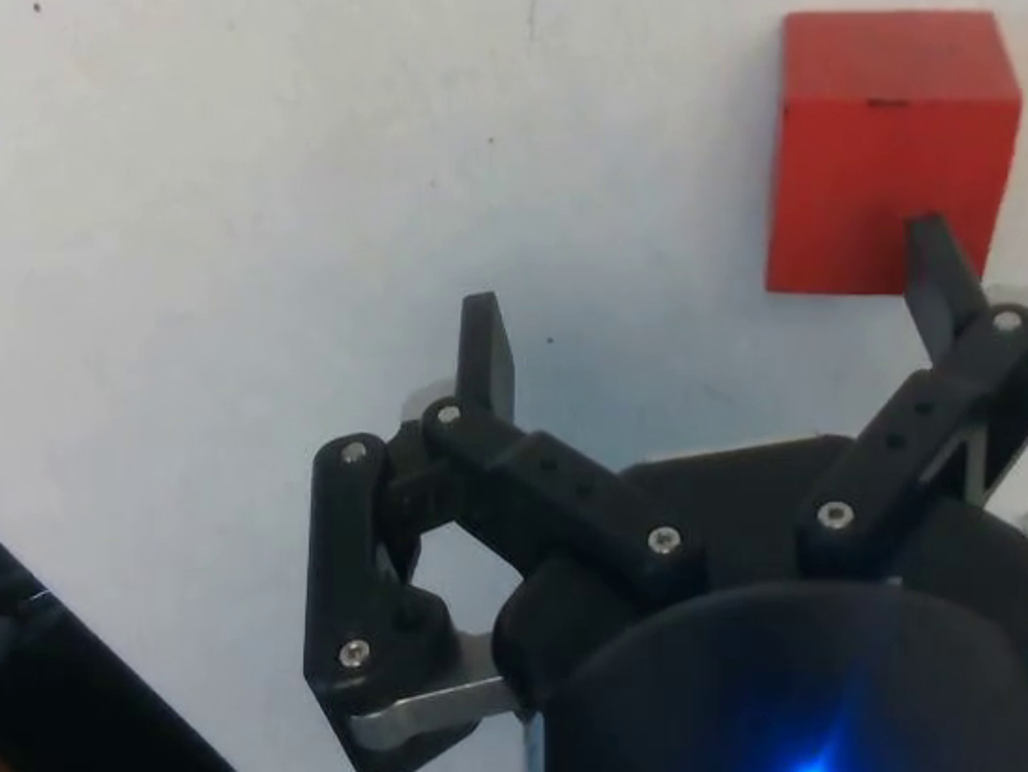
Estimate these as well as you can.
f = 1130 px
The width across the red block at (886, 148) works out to 48 mm.
